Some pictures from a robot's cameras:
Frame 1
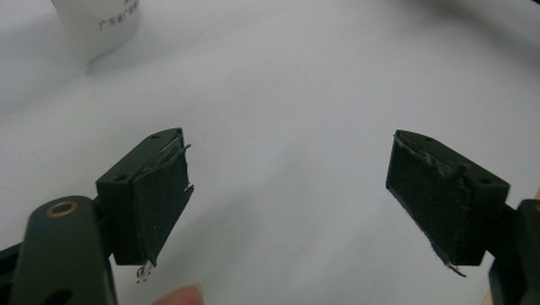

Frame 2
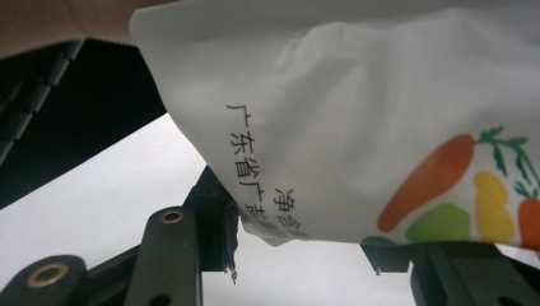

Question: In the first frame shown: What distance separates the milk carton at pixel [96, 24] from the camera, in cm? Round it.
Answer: Approx. 16 cm.

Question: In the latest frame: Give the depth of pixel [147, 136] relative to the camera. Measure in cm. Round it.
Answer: Approx. 45 cm.

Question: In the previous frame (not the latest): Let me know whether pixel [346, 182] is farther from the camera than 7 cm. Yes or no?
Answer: Yes.

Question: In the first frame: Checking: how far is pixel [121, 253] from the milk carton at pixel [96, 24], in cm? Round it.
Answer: Approx. 15 cm.

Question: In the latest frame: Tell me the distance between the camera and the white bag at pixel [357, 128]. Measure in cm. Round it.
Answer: Approx. 6 cm.

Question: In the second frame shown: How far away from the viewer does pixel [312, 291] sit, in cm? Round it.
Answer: Approx. 19 cm.

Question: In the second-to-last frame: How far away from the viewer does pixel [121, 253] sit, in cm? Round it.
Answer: Approx. 7 cm.

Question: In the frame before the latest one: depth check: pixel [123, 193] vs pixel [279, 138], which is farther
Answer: Pixel [279, 138].

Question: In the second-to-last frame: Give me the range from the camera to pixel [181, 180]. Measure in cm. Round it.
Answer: Approx. 9 cm.

